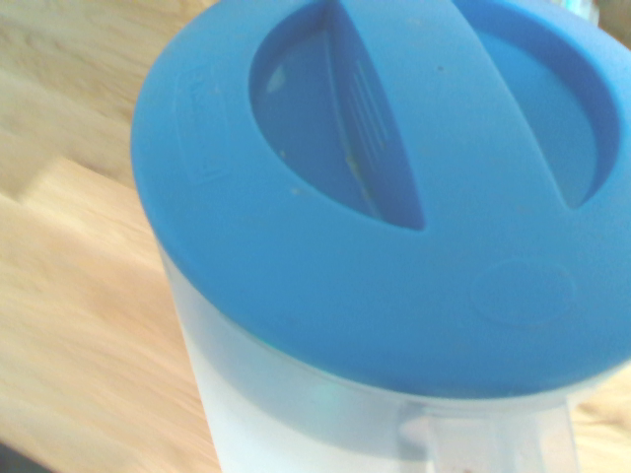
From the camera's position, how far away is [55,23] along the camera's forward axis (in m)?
0.525

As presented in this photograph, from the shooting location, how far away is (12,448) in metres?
0.389

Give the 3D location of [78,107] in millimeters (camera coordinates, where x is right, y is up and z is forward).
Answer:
(-195, 101, 493)

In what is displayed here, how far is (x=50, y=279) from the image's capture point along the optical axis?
0.436 metres

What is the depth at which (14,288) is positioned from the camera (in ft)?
1.416

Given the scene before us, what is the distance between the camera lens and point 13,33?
51.6 cm

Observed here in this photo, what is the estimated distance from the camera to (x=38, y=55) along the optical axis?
509mm

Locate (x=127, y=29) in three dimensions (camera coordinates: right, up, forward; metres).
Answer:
(-0.167, 0.178, 0.531)

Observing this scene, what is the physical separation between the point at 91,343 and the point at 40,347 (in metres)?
0.033

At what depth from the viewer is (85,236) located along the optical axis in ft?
1.480

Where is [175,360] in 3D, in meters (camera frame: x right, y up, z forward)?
(-0.098, -0.091, 0.420)

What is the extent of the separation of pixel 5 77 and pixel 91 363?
0.254m

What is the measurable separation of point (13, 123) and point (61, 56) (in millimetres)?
74

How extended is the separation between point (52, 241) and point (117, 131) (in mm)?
104

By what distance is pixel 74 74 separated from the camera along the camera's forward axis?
507 millimetres

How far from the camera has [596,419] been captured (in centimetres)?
42.7

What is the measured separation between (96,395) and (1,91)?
0.866ft

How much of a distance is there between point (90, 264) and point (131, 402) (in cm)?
10.6
